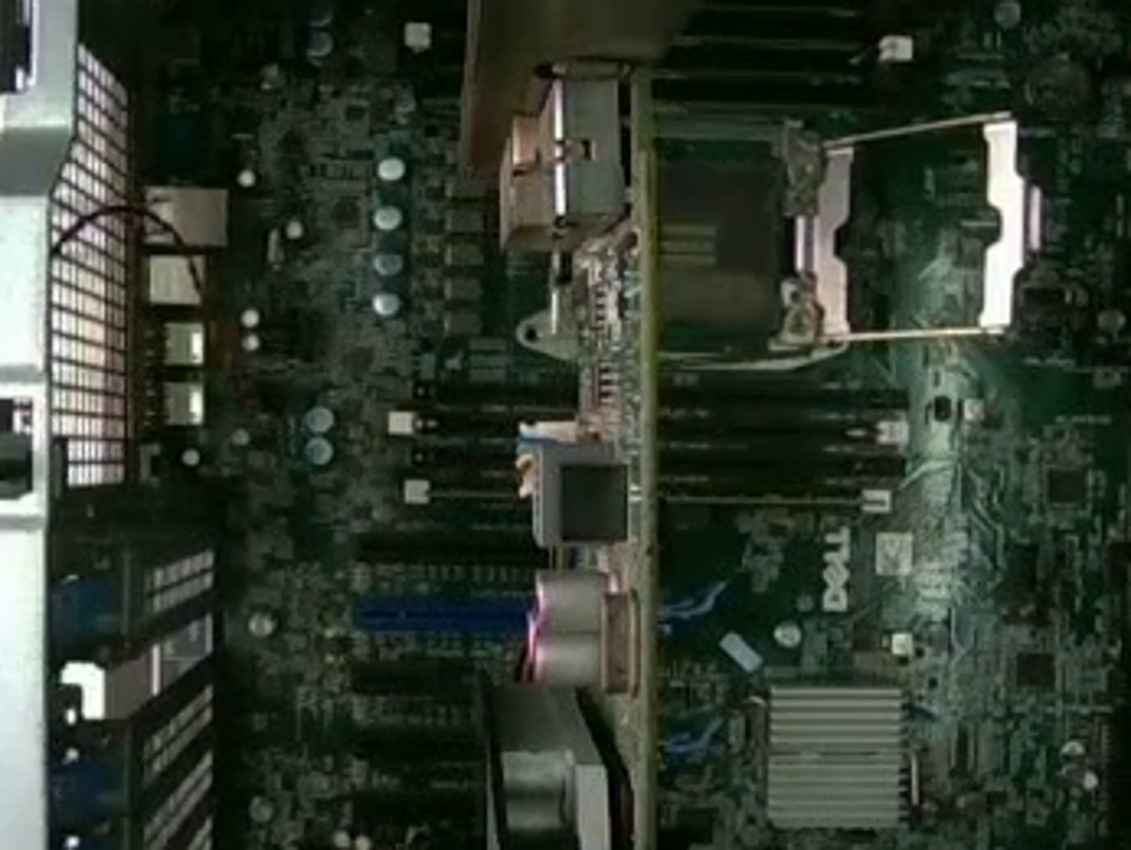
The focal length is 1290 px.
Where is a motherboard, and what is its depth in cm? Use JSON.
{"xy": [848, 344], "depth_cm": 40.2}
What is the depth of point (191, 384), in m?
0.388
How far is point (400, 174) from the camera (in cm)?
39.4
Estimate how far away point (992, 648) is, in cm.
40.7
